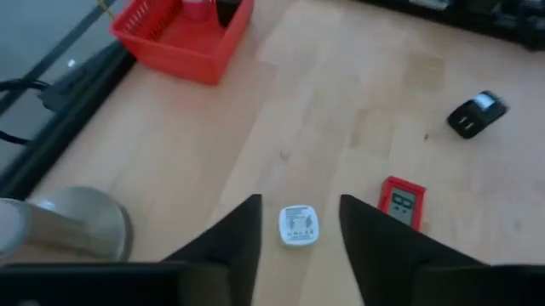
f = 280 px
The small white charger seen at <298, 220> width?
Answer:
Looks like 30 millimeters.
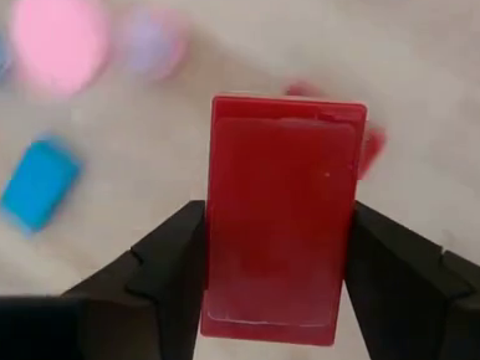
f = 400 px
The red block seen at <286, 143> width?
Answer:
Looks like 33 millimeters.
